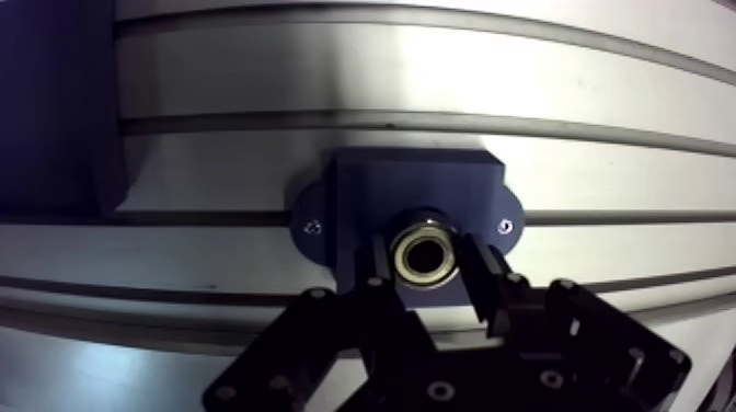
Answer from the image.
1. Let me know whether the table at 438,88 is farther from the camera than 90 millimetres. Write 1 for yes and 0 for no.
1
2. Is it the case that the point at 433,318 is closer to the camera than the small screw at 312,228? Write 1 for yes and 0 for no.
0
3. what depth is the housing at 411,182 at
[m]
0.178
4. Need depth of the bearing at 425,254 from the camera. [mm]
181
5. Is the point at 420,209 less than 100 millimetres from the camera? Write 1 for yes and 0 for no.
0
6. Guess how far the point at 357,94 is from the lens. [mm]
186
